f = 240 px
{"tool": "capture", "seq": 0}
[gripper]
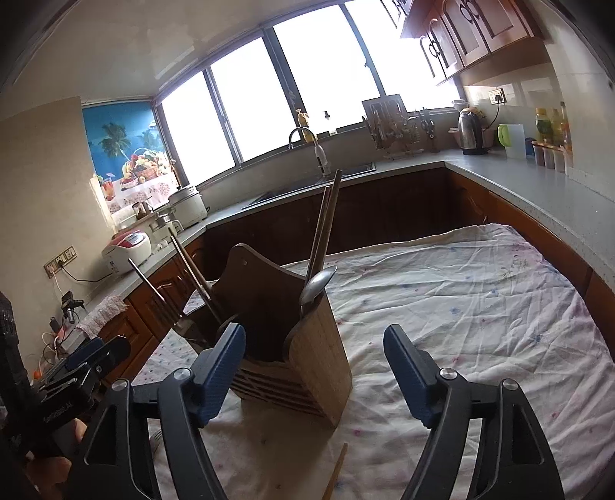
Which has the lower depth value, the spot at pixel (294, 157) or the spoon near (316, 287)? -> The spoon near (316, 287).
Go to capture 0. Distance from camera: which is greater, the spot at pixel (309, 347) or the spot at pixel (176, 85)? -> The spot at pixel (176, 85).
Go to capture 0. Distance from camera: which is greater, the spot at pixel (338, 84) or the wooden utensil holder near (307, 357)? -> The spot at pixel (338, 84).
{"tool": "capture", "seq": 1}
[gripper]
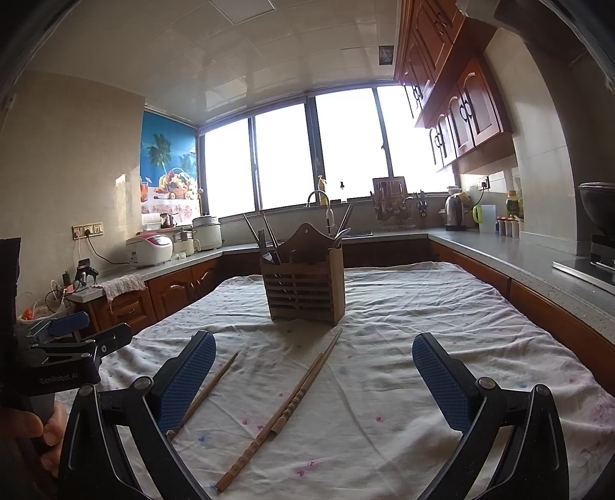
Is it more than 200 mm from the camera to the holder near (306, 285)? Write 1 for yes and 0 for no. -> 1
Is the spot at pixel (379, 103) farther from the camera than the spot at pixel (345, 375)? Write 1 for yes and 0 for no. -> 1
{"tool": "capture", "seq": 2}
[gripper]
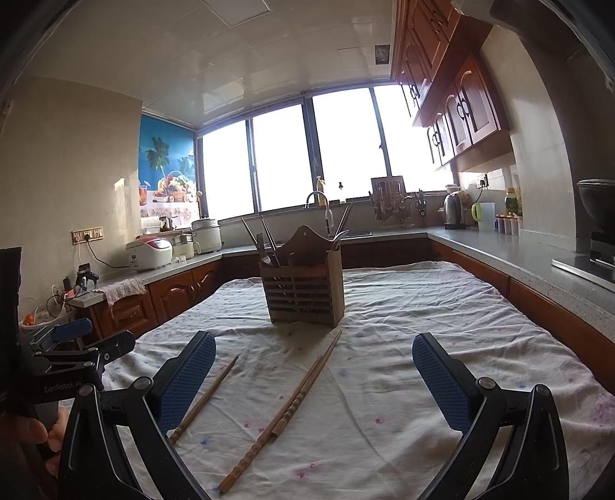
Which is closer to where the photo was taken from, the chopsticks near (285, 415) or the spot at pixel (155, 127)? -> The chopsticks near (285, 415).
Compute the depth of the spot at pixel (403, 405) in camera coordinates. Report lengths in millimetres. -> 201 mm.
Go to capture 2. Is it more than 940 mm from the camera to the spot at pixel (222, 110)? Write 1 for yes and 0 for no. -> 1
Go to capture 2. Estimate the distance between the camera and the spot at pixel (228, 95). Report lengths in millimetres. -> 1778 mm.
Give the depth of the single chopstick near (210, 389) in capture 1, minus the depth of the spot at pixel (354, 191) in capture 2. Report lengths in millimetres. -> -1807 mm.
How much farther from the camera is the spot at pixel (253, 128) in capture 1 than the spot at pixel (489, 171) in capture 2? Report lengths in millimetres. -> 986 mm.
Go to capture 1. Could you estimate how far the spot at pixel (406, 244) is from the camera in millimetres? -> 1342 mm.
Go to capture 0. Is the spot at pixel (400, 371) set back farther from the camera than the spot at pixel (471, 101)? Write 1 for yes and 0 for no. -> 0
